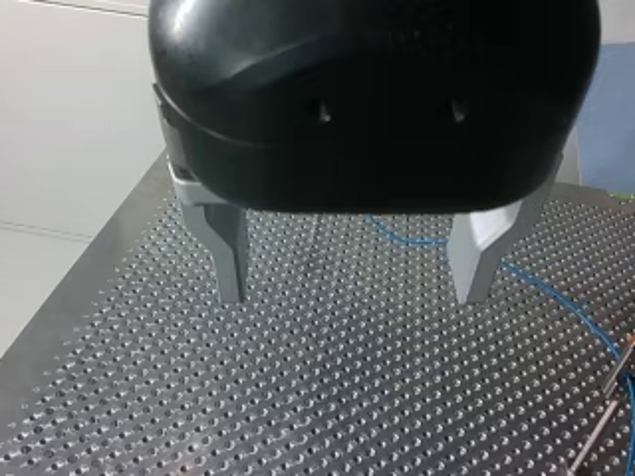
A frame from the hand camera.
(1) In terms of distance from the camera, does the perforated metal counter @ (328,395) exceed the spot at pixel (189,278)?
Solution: No.
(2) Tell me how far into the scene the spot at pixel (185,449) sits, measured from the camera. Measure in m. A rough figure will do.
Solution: Its depth is about 0.50m.
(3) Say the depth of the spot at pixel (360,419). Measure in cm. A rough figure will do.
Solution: The camera is 55cm from the spot at pixel (360,419).
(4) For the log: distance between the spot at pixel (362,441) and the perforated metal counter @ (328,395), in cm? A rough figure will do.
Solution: It's about 6cm.
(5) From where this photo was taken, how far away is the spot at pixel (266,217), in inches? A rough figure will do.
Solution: 32in from the camera.
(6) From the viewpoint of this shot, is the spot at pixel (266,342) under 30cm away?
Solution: No.
